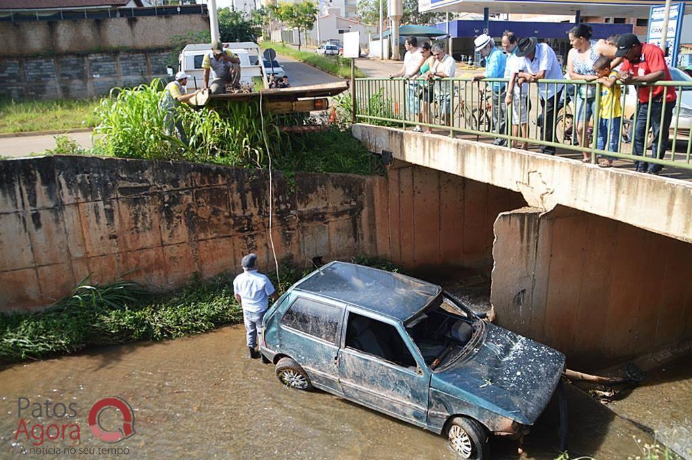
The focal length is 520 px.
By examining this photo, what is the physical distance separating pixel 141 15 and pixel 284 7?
24.6m

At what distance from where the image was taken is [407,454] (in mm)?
5332

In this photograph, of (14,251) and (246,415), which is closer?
(246,415)

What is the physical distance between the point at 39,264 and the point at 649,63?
27.8 feet

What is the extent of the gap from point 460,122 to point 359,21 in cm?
6084

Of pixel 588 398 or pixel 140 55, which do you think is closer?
pixel 588 398

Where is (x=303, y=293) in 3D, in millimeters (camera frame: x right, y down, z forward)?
(-511, 753, 6180)

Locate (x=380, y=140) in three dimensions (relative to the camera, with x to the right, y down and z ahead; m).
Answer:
(0.66, -1.69, 9.80)

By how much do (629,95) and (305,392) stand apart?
547 centimetres

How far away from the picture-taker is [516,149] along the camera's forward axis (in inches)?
274

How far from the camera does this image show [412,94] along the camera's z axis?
29.4 ft

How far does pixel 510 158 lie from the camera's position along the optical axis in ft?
22.7

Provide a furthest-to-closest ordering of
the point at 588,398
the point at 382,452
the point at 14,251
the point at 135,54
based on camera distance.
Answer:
the point at 135,54, the point at 14,251, the point at 588,398, the point at 382,452

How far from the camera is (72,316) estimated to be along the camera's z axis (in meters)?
7.82

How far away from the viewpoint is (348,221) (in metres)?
9.79

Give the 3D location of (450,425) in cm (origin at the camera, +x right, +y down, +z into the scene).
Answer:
(106, 197, 525)

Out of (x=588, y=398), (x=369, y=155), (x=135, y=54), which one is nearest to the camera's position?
(x=588, y=398)

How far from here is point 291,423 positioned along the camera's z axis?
5898 millimetres

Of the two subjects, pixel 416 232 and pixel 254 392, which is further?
pixel 416 232

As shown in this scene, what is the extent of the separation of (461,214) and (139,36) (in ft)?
56.6

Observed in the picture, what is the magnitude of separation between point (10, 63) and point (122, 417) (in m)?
19.6

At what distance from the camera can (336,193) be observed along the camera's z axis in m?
9.59

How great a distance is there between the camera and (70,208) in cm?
796
